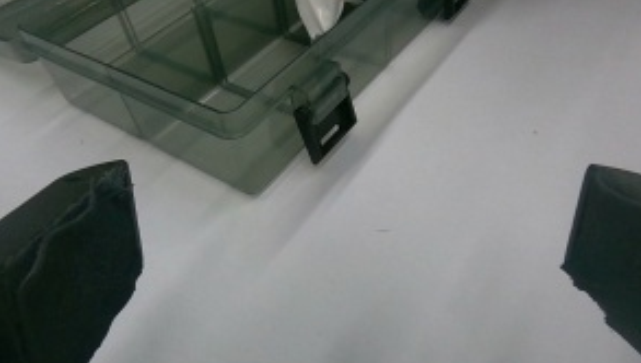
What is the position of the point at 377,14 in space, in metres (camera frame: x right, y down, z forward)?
(0.023, -0.068, 0.197)

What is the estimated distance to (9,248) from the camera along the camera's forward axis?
2.41 inches

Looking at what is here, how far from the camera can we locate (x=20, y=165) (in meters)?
0.206

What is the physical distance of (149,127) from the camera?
19.3cm

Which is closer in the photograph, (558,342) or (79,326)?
(79,326)

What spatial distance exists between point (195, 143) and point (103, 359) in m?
0.079

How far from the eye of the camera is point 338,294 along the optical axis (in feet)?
0.482

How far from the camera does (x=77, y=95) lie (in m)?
0.217

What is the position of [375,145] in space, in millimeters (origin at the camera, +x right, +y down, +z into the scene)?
(22, -14, 191)

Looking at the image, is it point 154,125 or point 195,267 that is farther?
point 154,125

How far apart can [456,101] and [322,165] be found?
6.6 cm

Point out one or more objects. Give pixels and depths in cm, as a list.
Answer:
- box (184, 62): 20.5 cm

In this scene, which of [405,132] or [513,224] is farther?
[405,132]

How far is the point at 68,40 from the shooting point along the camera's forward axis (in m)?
0.225

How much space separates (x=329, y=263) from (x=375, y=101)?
86mm

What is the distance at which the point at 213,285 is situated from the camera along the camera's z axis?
6.05 inches

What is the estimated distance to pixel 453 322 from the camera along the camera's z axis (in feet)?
0.447
